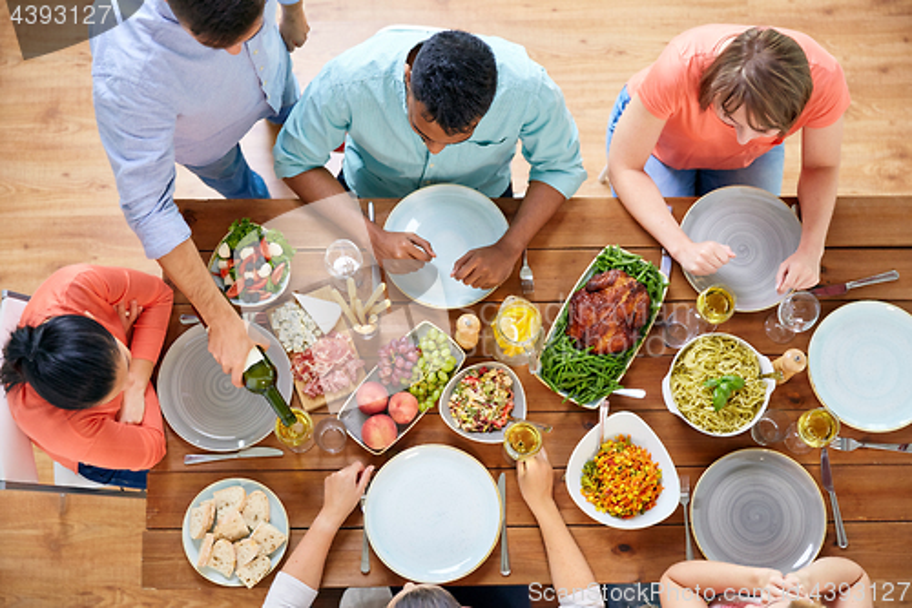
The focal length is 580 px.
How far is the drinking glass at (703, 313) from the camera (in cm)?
171.8
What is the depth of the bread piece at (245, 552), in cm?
153.8
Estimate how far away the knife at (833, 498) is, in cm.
163.2
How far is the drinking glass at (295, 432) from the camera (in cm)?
162.4
